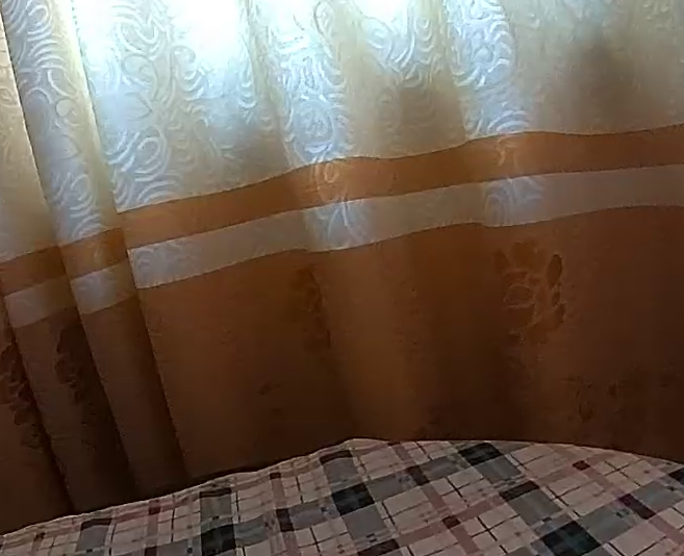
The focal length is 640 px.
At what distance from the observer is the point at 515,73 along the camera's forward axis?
1.449ft

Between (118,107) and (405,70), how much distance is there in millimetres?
240

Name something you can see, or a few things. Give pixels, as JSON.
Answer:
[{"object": "cream-and-orange curtain", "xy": [286, 170]}]

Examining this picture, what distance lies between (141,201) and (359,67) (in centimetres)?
20.6

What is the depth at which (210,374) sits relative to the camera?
0.527 metres

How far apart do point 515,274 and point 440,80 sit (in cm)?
16.3

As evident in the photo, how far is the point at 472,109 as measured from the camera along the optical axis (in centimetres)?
45.1

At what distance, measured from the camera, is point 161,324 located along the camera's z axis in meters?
0.512

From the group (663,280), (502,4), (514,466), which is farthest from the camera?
(663,280)

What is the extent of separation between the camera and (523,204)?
44.7 cm

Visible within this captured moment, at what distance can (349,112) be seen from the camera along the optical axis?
18.67 inches

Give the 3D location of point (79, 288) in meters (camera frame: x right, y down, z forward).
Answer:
(-0.233, 0.005, 0.538)

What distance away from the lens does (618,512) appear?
0.901 feet

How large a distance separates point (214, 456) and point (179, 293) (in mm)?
147

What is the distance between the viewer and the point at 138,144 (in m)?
0.491

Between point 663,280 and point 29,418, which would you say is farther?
point 29,418

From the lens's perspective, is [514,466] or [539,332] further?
[539,332]

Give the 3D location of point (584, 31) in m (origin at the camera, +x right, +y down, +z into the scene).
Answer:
(0.209, -0.219, 0.499)
